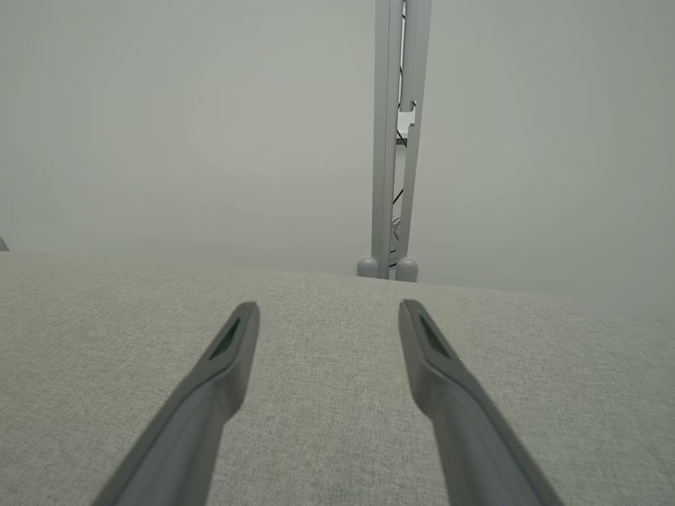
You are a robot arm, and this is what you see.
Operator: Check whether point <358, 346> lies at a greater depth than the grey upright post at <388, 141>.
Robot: Nope.
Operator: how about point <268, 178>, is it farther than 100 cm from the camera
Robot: Nope.
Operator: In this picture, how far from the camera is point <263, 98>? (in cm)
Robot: I'd say 57.1 cm.
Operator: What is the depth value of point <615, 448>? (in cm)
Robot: Maybe 18.2 cm.
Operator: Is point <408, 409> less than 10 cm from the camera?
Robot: Nope.
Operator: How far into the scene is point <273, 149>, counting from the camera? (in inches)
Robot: Around 23.8 in.
